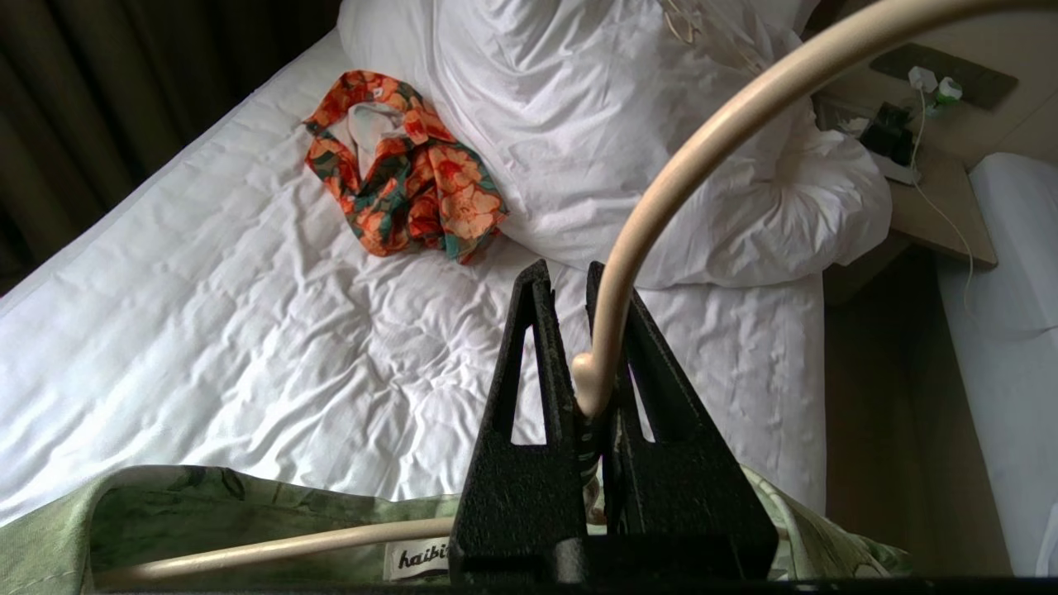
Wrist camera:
Any idea how wide the orange patterned garment is, in centimetres?
22.3 centimeters

Between the orange patterned garment at (424,201) and the white duvet at (218,341), how far is it, in centimetres?
35.2 centimeters

What's the camera's distance to the orange patterned garment, in centimetres?
83.3 centimeters

